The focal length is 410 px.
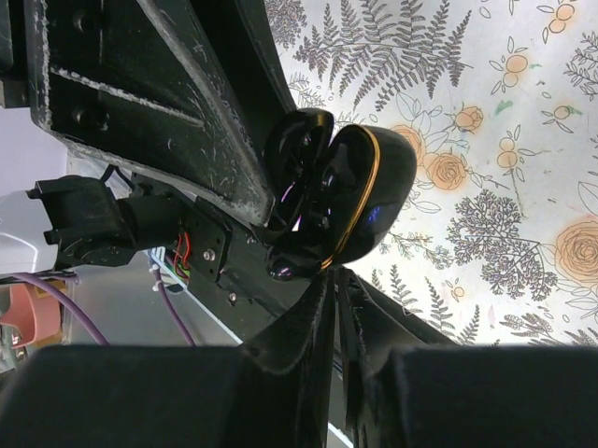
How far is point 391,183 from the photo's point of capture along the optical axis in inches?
5.09

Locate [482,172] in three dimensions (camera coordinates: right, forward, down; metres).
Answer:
(0.128, 0.270, -0.036)

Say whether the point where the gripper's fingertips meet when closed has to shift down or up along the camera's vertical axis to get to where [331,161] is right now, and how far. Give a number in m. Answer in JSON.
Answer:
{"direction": "up", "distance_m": 0.040}

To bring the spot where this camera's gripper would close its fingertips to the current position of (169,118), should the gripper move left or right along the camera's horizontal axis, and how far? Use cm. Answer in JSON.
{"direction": "left", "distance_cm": 5.5}

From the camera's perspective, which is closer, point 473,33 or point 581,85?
point 581,85

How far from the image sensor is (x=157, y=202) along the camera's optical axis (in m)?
0.485

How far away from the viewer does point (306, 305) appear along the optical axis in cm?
10.6

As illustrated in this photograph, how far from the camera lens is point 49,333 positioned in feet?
2.648

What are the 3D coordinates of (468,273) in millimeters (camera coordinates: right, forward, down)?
(125, 286, 36)

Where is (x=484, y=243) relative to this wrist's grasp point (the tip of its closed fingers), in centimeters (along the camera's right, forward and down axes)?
(11.8, 12.7, -0.6)

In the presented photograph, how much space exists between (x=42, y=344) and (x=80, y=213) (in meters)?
0.569

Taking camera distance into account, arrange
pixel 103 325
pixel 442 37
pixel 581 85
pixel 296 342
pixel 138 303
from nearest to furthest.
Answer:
pixel 296 342, pixel 581 85, pixel 442 37, pixel 138 303, pixel 103 325

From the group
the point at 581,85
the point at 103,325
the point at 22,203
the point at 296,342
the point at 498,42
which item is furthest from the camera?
the point at 103,325

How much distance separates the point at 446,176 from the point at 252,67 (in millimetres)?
190

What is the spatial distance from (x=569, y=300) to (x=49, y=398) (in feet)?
0.948

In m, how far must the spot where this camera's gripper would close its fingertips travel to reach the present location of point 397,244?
0.186

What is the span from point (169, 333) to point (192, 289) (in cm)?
9.7

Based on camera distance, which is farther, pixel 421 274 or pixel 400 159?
pixel 421 274

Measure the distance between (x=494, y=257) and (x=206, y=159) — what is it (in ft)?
0.729

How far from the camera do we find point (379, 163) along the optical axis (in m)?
0.124

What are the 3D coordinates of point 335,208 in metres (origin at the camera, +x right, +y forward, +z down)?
(0.012, 0.133, -0.005)

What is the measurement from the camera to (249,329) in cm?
45.0

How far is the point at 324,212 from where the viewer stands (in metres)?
0.136

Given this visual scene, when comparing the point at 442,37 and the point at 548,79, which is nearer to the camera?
the point at 548,79

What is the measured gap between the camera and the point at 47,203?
393 millimetres

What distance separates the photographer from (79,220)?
40.0cm

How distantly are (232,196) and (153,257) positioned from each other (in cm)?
47.3
